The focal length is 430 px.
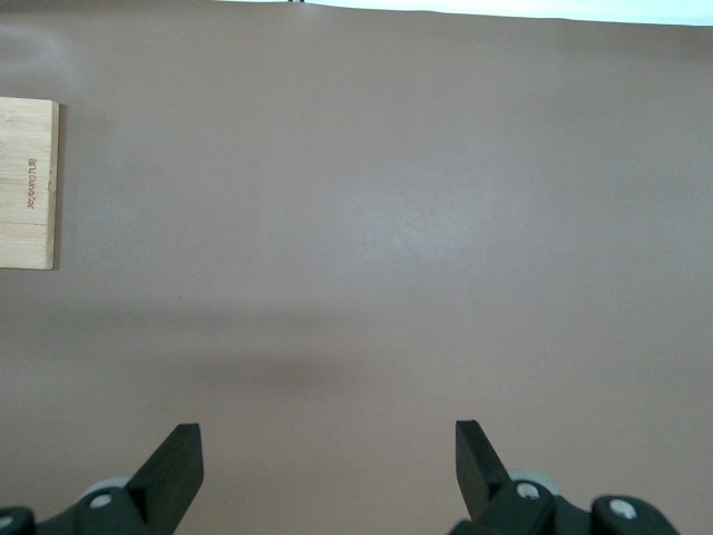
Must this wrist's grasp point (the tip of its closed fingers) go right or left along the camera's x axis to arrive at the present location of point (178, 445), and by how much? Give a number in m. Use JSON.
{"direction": "left", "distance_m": 0.045}

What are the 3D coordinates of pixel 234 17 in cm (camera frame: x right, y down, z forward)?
(-17.9, -36.3, 61.5)

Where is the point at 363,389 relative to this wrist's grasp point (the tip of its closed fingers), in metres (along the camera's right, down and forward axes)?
(0.018, 0.117, 0.470)

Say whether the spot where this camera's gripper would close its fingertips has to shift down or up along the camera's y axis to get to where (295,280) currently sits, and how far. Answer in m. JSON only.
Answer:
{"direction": "up", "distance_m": 0.044}

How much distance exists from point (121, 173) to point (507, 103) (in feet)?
1.866

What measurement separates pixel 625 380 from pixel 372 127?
1.739 ft

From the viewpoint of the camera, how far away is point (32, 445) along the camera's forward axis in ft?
2.061

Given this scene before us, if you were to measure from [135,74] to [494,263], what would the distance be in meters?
0.588

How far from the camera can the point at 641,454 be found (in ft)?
2.106

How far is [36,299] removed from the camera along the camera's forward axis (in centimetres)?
62.4

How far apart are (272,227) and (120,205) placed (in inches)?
8.77

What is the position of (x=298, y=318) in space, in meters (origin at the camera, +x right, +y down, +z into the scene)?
(-0.089, 0.071, 0.630)

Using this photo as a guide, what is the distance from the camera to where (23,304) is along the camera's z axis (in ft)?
2.048

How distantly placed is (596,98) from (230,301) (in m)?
0.612

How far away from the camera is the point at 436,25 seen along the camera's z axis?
24.39 inches

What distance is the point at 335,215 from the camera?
626mm

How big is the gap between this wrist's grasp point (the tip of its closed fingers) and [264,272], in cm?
48.3

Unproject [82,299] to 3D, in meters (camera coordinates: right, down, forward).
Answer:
(-0.404, 0.044, 0.625)

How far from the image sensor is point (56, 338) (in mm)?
626

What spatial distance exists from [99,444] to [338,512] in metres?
0.367

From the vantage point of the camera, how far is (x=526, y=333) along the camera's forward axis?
63.4 cm

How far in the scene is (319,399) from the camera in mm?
634
